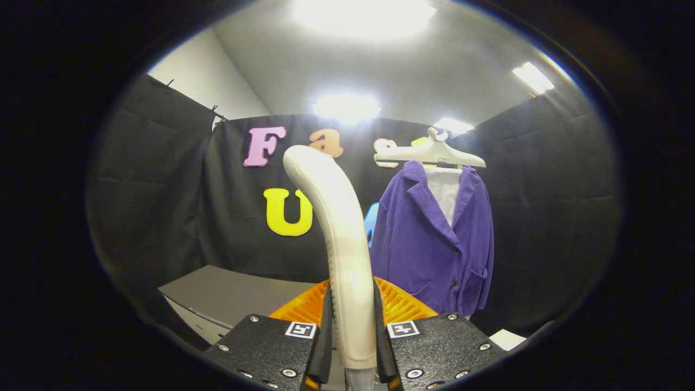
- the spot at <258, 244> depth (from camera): 29.9 in
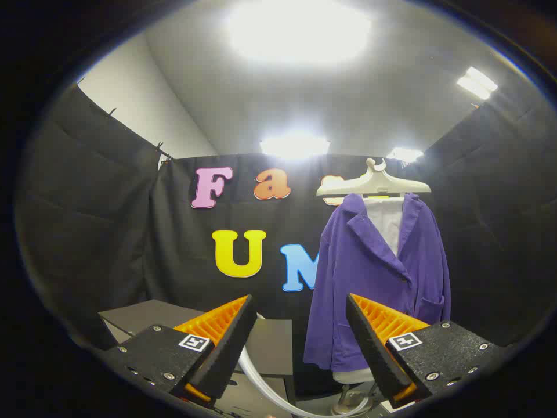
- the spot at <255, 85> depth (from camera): 64.1 in
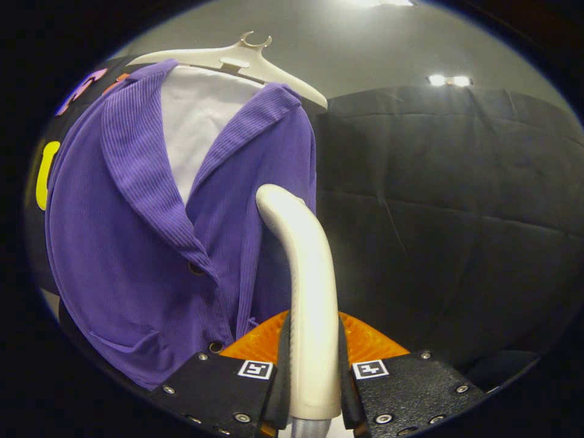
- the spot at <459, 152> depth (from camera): 15.4 in
